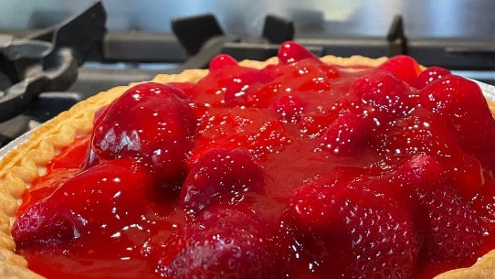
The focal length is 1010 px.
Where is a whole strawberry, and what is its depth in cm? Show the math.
Location: (87, 206)
Edge pixels: (12, 235), (149, 178)
Size in the image = √((149 - 12)² + (235 - 178)²) = 148 px
Physical size ≈ 5.2 cm
Distance = focal length · physical size / size in the image = 1010 · 5.2 / 148 = 35.5 cm
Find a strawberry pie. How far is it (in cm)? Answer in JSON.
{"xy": [268, 207], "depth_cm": 34.9}
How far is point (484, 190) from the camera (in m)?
0.379
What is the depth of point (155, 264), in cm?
33.8
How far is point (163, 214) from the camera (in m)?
0.356
